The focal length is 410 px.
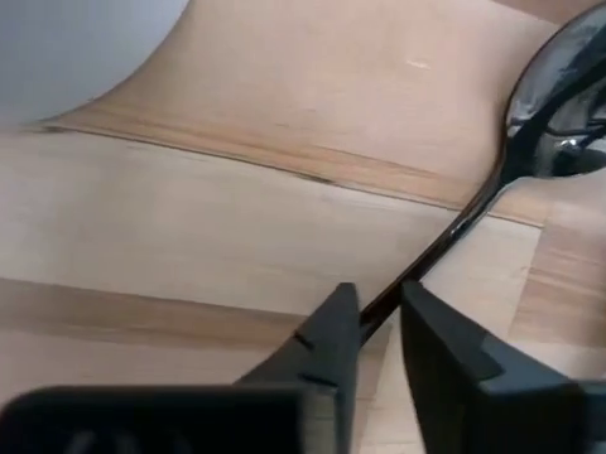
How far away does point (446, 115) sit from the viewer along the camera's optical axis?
8.6 centimetres

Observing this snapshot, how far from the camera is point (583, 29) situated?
0.247 feet

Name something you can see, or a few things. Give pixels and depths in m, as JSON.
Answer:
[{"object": "dark spoon", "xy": [600, 102], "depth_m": 0.078}]

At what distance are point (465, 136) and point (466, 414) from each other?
5.7cm

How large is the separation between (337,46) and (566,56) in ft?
0.150

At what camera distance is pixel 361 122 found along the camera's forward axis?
0.293ft

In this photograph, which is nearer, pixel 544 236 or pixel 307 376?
pixel 307 376

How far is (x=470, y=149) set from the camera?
8.8 cm

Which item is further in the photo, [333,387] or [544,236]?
[544,236]

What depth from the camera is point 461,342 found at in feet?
0.226

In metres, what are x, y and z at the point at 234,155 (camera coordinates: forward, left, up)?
(0.091, 0.015, 0.015)

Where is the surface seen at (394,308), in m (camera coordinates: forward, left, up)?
(0.102, -0.023, -0.021)

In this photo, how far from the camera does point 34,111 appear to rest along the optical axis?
0.276ft

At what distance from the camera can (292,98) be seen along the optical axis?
0.294 ft

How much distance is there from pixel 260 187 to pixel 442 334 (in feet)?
0.162

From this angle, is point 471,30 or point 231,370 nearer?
point 471,30

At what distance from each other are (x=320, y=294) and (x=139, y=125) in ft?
0.179

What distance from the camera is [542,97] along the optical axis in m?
0.079
